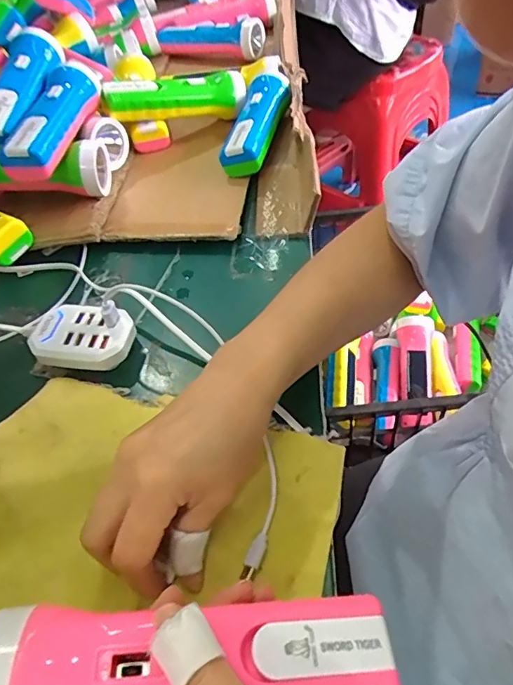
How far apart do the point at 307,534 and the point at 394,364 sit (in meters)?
0.455

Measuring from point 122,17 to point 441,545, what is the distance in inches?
32.83

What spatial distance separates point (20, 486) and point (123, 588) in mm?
85

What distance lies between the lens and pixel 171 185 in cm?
52.0

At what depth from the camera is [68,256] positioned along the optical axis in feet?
1.497

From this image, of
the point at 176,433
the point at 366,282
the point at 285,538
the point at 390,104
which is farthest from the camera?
the point at 390,104

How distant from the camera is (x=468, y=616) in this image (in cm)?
34.0

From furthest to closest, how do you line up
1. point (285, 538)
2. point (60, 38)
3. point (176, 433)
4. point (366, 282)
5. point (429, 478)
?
point (60, 38), point (429, 478), point (366, 282), point (285, 538), point (176, 433)

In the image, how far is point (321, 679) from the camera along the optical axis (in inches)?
7.74

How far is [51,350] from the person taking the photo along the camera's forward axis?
0.363 meters

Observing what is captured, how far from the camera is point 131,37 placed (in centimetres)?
68.9

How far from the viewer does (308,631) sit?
0.676 ft

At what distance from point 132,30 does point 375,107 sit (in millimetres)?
708

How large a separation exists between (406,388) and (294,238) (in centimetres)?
33.4

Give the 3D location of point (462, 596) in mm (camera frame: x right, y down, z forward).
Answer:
(144, 178, 347)

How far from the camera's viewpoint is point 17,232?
443 millimetres

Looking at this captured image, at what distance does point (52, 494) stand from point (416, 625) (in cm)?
27.8

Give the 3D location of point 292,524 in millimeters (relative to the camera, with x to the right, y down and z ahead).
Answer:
(21, 105, 288)

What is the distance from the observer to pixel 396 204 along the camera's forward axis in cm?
32.3

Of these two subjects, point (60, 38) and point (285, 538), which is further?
point (60, 38)

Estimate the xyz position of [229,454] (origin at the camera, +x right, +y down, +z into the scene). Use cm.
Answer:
(-1.4, 5.7, 25.2)

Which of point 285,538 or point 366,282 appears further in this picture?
point 366,282
